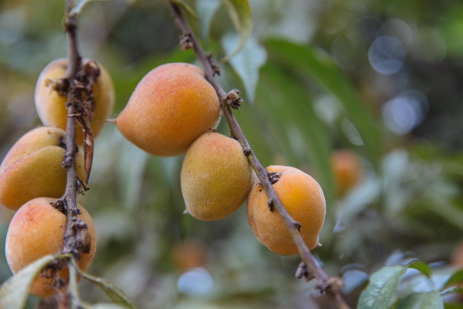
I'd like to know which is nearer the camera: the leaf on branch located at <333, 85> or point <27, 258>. point <27, 258>
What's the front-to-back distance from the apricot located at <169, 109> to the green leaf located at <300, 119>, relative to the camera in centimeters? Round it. 12
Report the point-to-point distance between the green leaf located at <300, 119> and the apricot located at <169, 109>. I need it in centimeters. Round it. 14
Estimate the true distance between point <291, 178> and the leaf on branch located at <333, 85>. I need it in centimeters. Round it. 15
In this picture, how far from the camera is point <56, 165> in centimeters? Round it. 29
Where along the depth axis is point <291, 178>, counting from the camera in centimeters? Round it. 28
